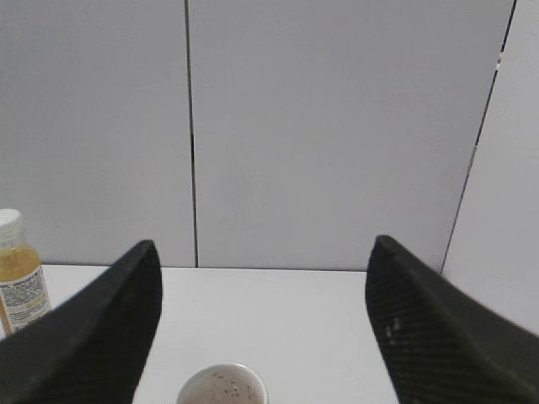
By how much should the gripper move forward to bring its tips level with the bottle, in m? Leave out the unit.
0.266
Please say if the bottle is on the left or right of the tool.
left
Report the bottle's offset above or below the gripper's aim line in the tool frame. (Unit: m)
0.229 down
